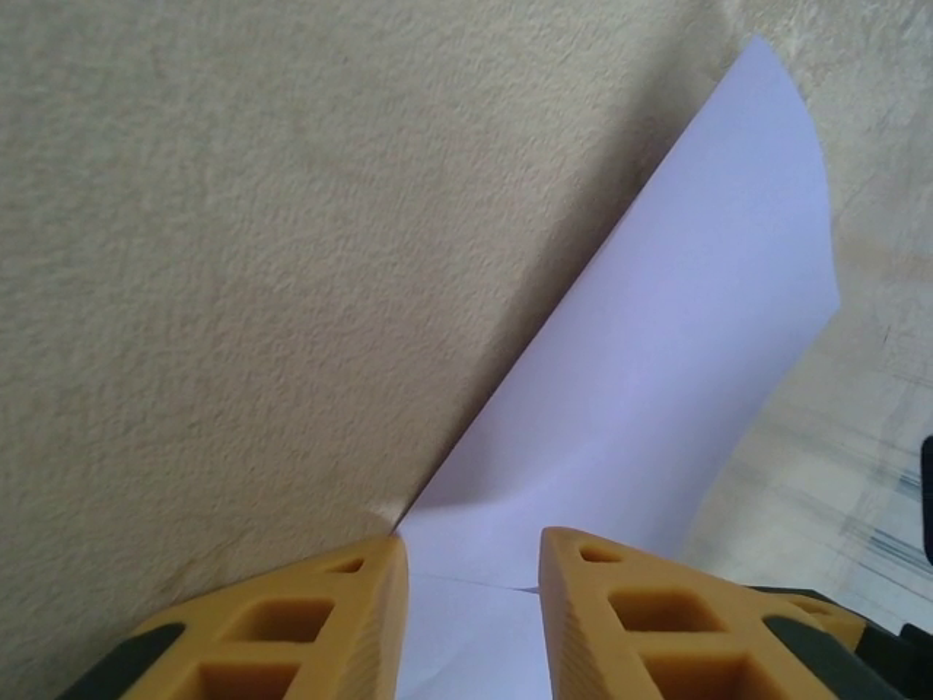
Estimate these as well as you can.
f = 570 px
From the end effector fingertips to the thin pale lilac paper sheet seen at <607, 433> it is 1.8 in.
